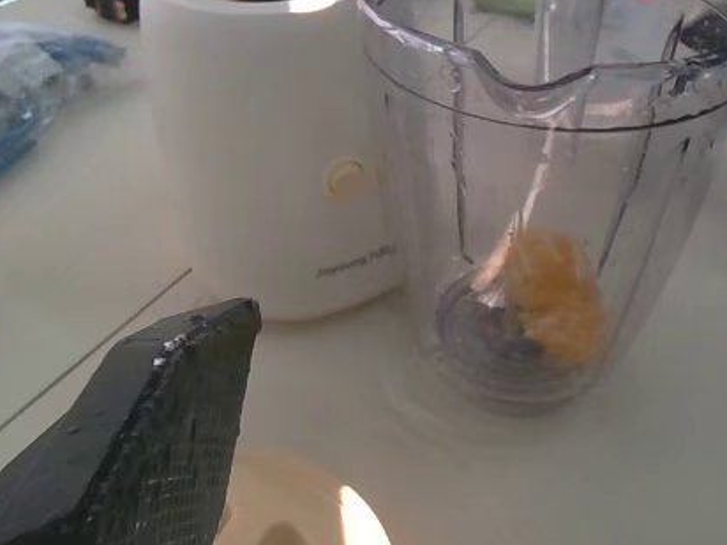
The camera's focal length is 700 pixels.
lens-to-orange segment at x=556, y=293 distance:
0.25 m.
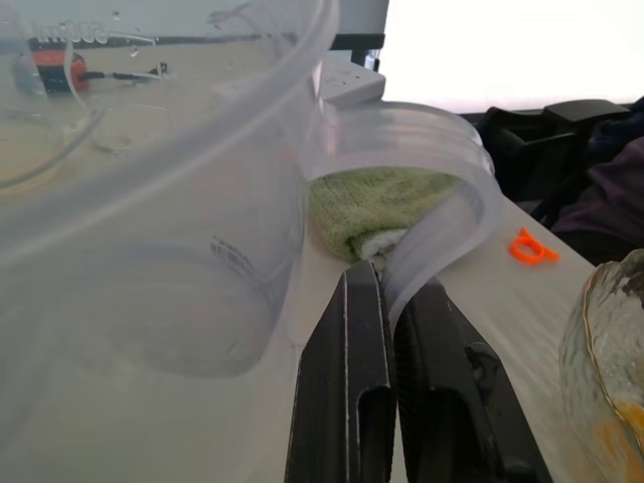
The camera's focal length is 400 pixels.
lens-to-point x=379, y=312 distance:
0.07 m.
